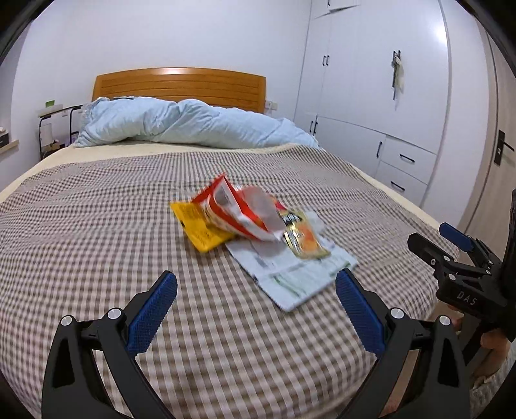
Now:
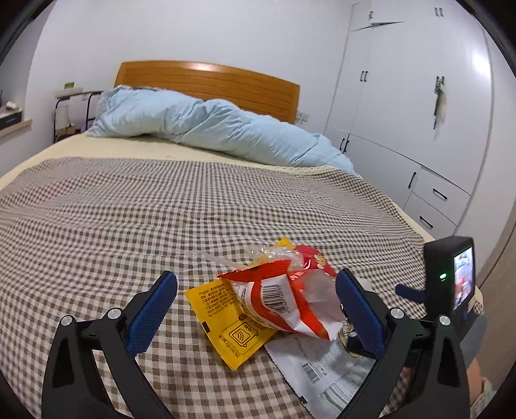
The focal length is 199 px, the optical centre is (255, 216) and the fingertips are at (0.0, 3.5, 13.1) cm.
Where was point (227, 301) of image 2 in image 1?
[198, 217]
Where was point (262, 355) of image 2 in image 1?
[224, 252]
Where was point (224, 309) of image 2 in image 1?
[195, 220]
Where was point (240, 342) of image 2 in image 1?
[206, 237]
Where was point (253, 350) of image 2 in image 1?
[216, 243]
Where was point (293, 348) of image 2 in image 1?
[246, 246]
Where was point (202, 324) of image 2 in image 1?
[180, 223]
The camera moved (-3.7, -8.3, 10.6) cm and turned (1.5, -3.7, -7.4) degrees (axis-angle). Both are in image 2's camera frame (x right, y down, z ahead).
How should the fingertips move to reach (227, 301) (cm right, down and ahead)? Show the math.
Same point in image 1: (198, 217)
Lens distortion: too large to triangulate
Depth by eye ≈ 16.8 cm
Right of the camera ≈ -2.5 cm
Down from the camera ≈ 7.7 cm
From the fingertips = (right, down, depth) - fingertips = (-2.5, 7.7, 16.8) - (0.0, 3.5, 13.1) = (-2.5, 4.2, 3.7) cm
Between the fingers? no
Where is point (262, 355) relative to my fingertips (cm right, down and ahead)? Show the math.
Same point in image 1: (224, 252)
Lens distortion: too large to triangulate
Depth by eye ≈ 15.8 cm
Right of the camera ≈ 0.7 cm
Down from the camera ≈ 13.3 cm
From the fingertips = (right, down, depth) - fingertips = (0.7, 13.3, 15.8) - (0.0, 3.5, 13.1) = (0.7, 9.8, 2.7) cm
Between the fingers? no
